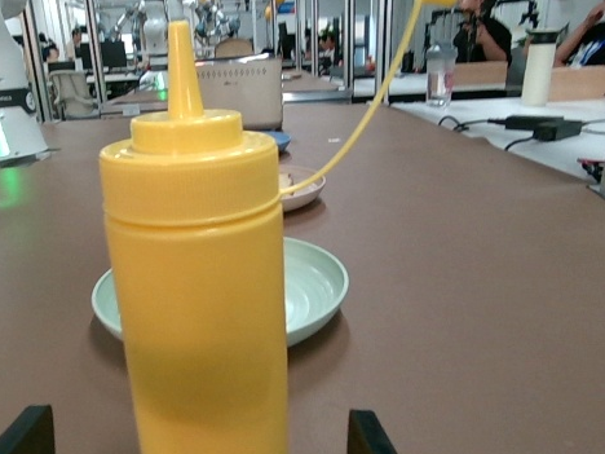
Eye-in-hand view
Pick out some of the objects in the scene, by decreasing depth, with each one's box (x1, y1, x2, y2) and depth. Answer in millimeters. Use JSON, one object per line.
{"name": "clear plastic water bottle", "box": [427, 43, 456, 107], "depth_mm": 1564}
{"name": "white tumbler", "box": [521, 30, 558, 106], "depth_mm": 1430}
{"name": "black power adapter", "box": [498, 115, 564, 131], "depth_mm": 1121}
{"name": "black power adapter", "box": [533, 119, 583, 142], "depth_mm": 984}
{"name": "light green plate", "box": [92, 238, 349, 347], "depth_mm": 407}

